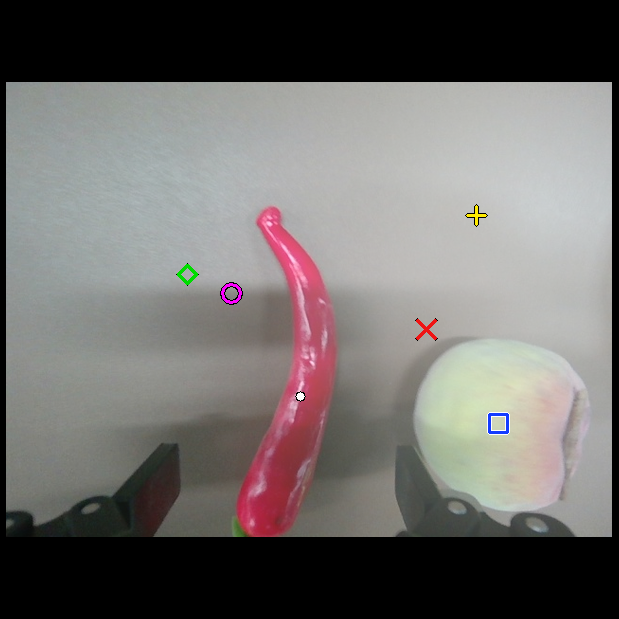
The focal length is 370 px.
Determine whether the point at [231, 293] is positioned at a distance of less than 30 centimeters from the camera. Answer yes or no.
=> yes
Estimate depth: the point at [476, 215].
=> 20.6 centimeters
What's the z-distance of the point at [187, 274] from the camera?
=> 17.9 centimeters
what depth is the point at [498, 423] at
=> 15.1 centimeters
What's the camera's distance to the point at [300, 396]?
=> 16.9 centimeters
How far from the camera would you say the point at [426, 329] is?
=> 20.9 centimeters
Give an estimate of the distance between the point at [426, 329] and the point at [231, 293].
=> 11.0 centimeters
